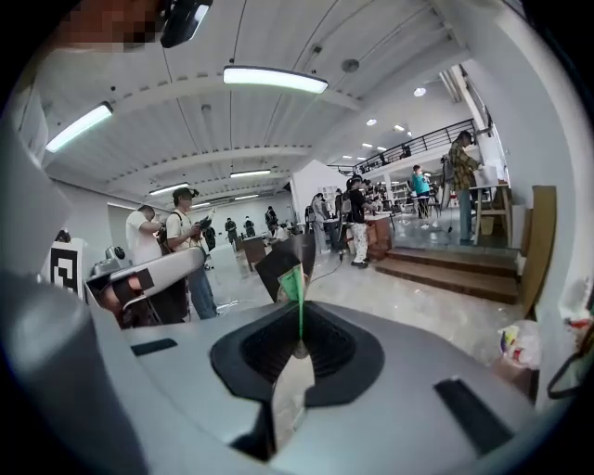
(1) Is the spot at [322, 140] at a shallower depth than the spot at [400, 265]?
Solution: no
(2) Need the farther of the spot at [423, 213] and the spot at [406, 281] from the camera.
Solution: In terms of distance to the camera, between the spot at [423, 213] and the spot at [406, 281] the larger belongs to the spot at [423, 213].
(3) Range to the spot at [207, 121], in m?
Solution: The scene depth at the spot at [207, 121] is 1.67 m.
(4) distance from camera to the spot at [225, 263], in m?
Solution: The spot at [225, 263] has a depth from the camera of 3.89 m.
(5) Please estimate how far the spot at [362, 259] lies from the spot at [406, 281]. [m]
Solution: Measured point to point, the spot at [362, 259] and the spot at [406, 281] are 0.89 m apart.
